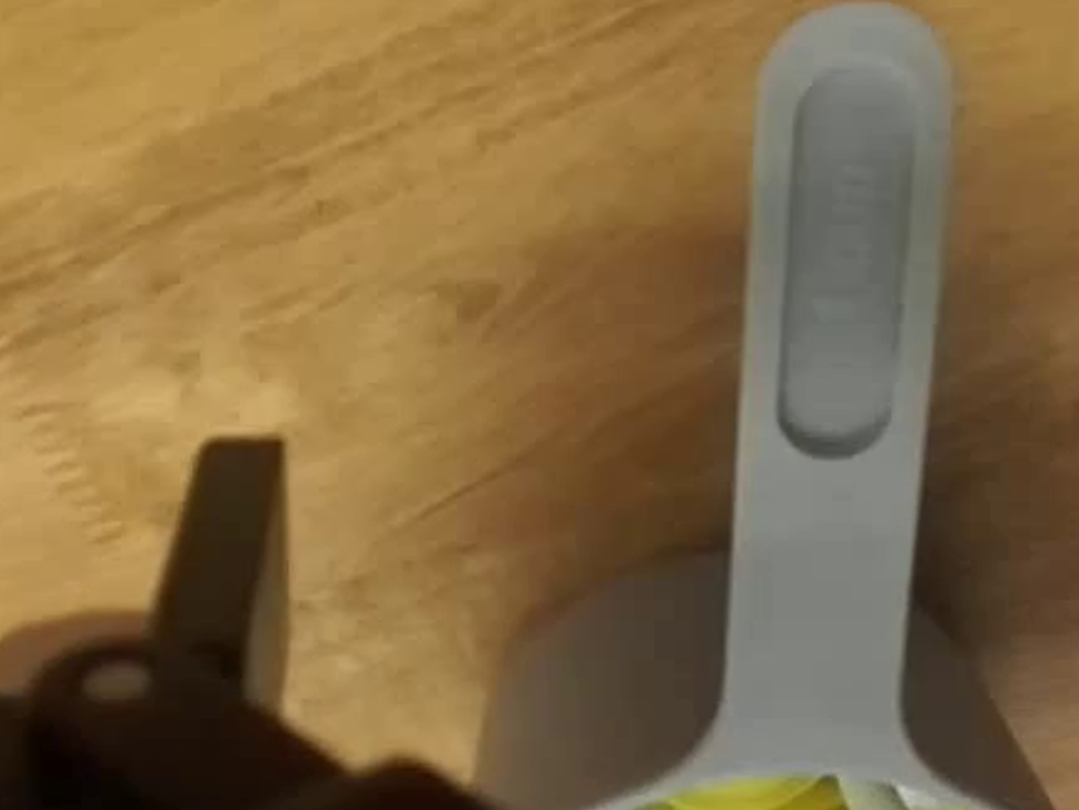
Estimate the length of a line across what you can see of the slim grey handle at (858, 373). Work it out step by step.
Actual size ≈ 1.8 cm
Opposite edges: (745, 367), (930, 378)
Size in the image = √((930 − 745)² + (378 − 367)²) = 185 px
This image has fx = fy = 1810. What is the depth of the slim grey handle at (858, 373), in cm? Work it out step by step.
Depth = focal length × actual size ÷ size in the image = 1810 × 1.8 ÷ 185 = 17.6 cm
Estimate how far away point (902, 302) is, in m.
0.18
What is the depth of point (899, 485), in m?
0.18
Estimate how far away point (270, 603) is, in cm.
13.4
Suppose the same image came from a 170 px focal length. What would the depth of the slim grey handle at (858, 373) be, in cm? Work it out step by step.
Depth = focal length × actual size ÷ size in the image = 170 × 1.8 ÷ 185 = 1.7 cm
